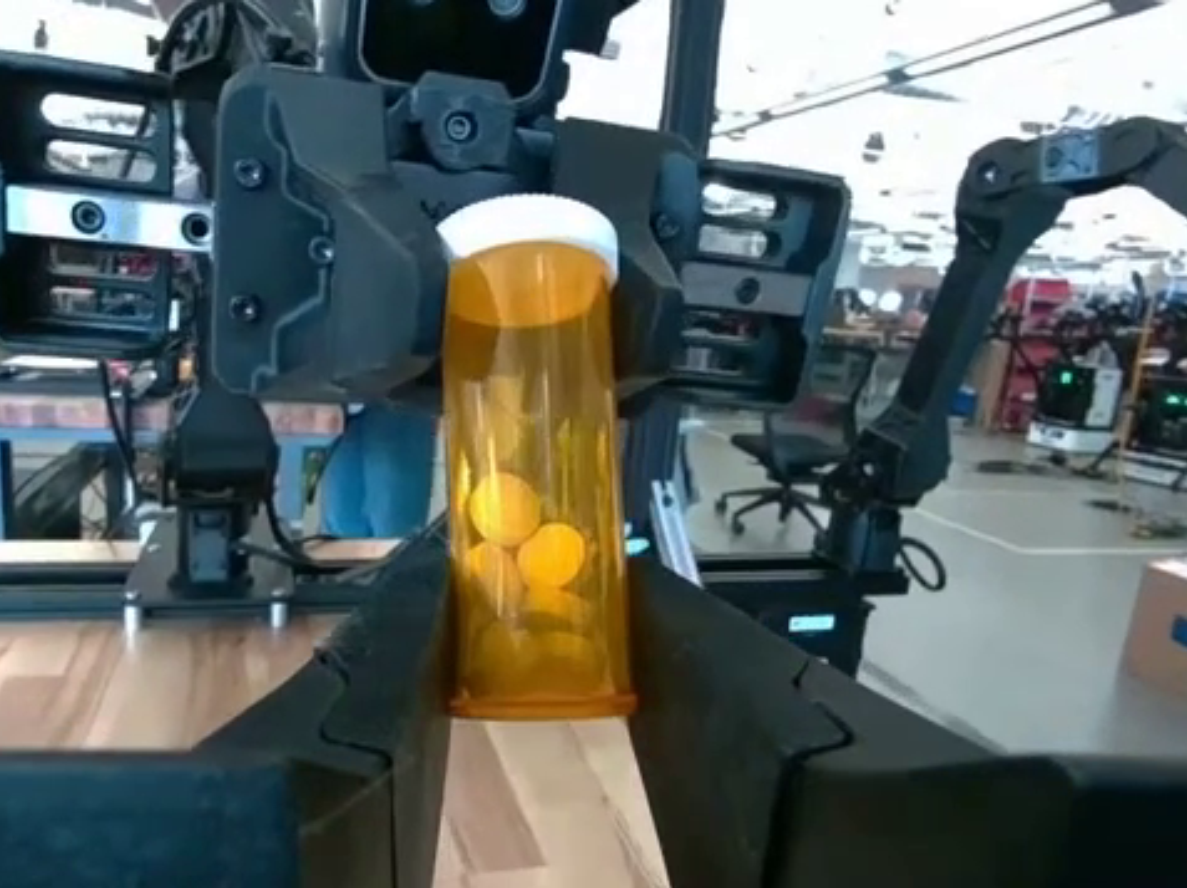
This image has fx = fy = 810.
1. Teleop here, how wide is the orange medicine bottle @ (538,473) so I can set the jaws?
2.1 cm
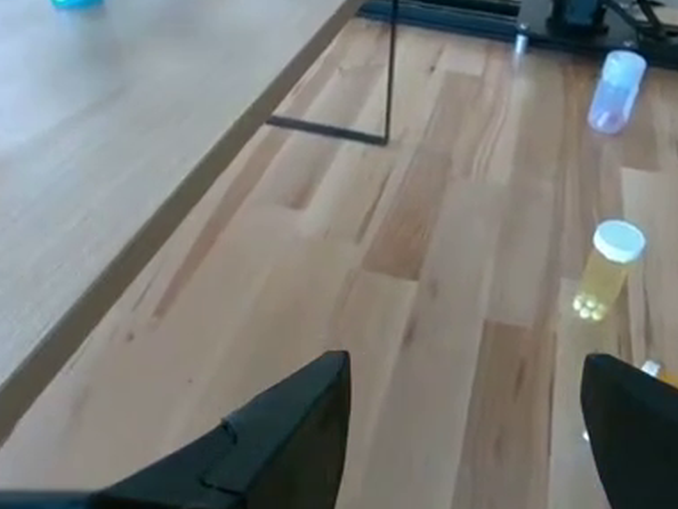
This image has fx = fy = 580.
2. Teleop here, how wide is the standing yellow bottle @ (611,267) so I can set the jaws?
2.3 cm
